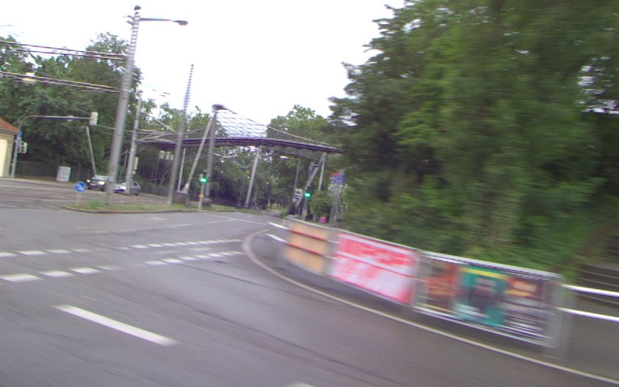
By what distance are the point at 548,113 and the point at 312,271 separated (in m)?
6.82

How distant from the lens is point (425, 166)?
2143 cm

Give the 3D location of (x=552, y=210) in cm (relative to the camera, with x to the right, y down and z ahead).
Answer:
(661, 46, 1518)

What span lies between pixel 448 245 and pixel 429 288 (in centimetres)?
825

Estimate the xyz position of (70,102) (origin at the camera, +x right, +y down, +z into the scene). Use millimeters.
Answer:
(-22908, -8425, 46559)

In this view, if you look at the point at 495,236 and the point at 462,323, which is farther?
the point at 495,236

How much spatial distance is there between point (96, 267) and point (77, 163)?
5246 centimetres

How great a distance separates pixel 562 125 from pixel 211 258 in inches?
422

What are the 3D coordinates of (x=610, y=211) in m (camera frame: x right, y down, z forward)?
(10.67, 0.64, 20.01)

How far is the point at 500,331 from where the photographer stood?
25.2 feet

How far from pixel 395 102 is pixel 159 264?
12.7m

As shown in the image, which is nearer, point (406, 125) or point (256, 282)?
point (256, 282)

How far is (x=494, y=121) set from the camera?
13.0m

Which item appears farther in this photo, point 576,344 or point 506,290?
point 576,344

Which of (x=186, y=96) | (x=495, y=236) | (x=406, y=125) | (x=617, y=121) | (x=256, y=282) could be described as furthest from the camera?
(x=186, y=96)

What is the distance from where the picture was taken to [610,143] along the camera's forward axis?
66.3 feet

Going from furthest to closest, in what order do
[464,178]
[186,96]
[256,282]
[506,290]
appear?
[186,96] → [464,178] → [256,282] → [506,290]

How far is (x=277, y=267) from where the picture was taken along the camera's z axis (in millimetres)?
12249

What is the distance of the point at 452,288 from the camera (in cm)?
820

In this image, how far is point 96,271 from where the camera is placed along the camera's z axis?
8.15m

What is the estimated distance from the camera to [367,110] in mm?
20323

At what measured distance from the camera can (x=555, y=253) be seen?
1494 cm

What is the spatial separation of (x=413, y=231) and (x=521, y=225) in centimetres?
348
